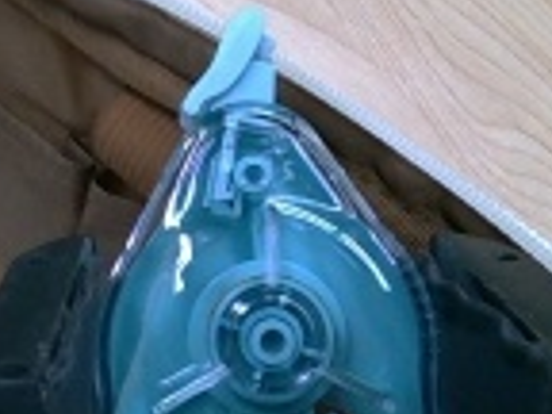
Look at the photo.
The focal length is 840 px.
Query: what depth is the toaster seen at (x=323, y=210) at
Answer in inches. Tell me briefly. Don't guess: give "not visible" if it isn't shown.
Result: not visible
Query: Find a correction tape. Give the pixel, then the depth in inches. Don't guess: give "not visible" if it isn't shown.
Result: (x=270, y=408), 3.1 inches
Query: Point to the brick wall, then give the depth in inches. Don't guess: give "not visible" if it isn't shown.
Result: not visible
